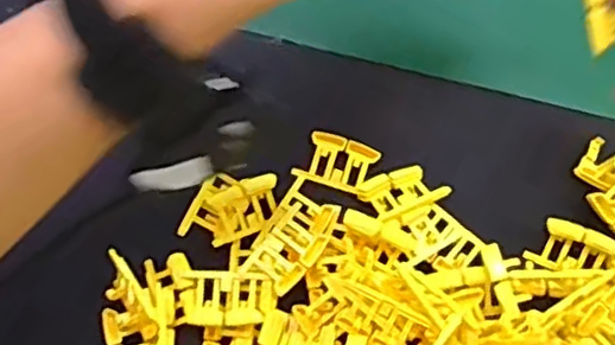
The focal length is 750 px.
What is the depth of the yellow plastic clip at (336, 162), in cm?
38.4
